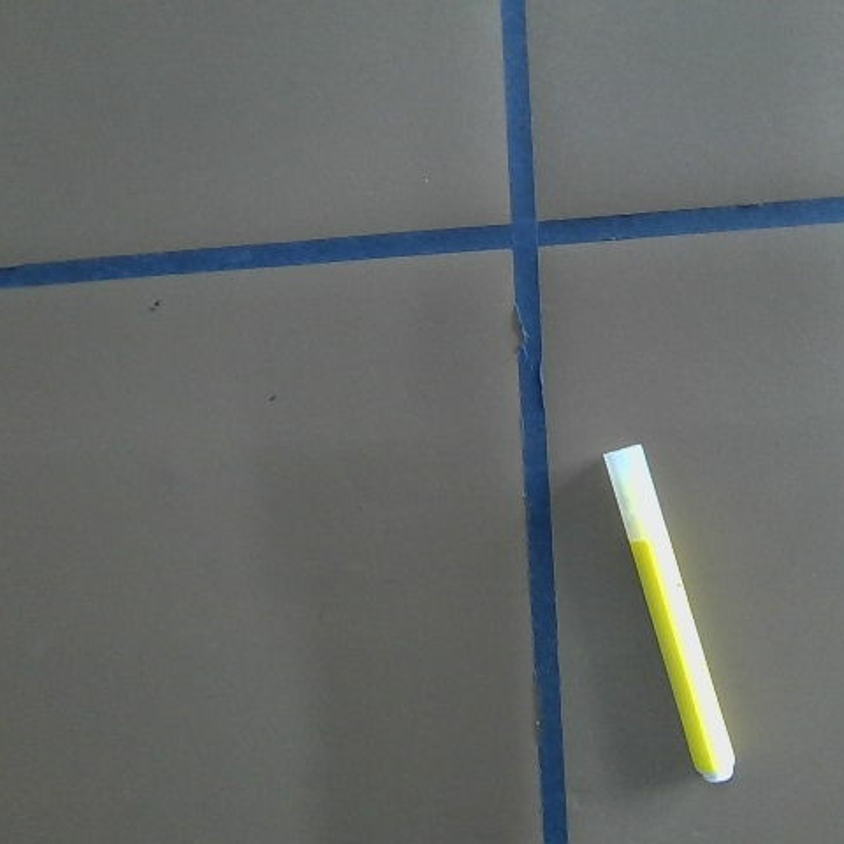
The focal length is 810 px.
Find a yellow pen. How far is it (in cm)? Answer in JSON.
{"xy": [697, 702], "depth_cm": 31.4}
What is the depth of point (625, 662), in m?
0.328
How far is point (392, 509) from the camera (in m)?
0.337
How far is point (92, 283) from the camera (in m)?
0.349
